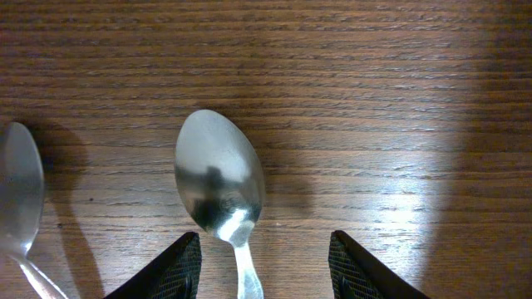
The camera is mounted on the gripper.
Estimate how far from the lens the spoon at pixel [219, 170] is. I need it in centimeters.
About 8.9 centimeters.
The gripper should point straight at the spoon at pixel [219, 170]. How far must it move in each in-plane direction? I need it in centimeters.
1.5 centimeters left and 2.7 centimeters up.
